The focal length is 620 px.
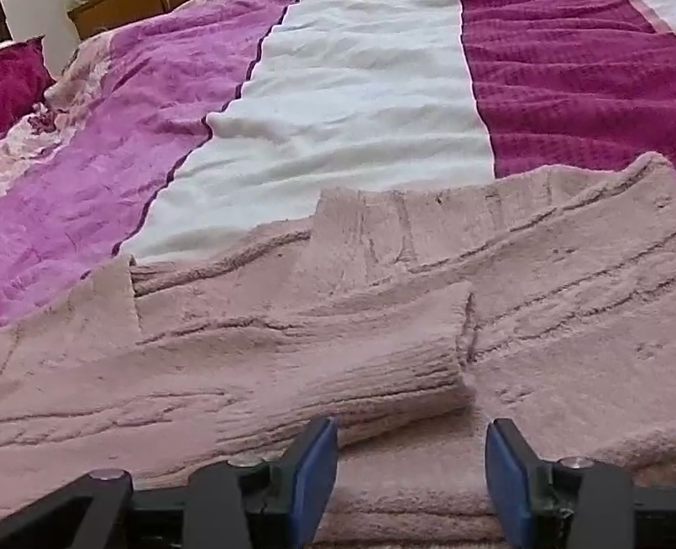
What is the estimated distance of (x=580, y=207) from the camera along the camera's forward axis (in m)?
0.252

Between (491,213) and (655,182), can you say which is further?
(491,213)

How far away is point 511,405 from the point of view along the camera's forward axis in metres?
0.188

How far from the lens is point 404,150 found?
15.87 inches

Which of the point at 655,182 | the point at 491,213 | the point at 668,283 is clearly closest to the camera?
the point at 668,283

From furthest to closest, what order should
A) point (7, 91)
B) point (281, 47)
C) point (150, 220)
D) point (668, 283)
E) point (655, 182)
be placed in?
1. point (7, 91)
2. point (281, 47)
3. point (150, 220)
4. point (655, 182)
5. point (668, 283)

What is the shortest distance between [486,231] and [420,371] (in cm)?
11.4

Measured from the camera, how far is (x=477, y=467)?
0.165 metres

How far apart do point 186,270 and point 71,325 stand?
0.086 meters

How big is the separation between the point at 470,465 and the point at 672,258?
11.1 cm

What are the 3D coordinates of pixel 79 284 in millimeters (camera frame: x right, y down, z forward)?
(-174, 6, 397)

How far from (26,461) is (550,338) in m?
0.225

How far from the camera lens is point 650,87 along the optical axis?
375 millimetres

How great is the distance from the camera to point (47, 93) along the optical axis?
4.284ft

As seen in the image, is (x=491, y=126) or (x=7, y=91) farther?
(x=7, y=91)

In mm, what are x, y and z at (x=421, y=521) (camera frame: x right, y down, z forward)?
(22, 67, 160)

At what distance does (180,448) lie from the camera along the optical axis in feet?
0.692

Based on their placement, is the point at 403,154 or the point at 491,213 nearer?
the point at 491,213

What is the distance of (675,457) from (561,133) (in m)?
0.265

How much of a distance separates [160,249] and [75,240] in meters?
0.170

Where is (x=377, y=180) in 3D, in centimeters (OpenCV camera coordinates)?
(2.4, -5.8, 38.7)

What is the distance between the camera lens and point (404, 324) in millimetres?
238

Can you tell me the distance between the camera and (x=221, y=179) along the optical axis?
50.8 centimetres
